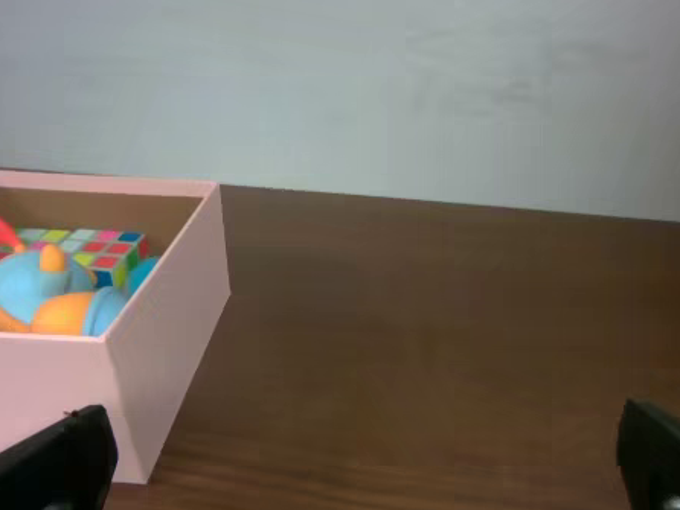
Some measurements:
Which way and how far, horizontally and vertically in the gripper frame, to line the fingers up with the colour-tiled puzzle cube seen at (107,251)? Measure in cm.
You'd move 18.2 cm left and 8.0 cm down.
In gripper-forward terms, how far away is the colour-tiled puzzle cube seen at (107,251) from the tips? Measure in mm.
It's 257 mm.
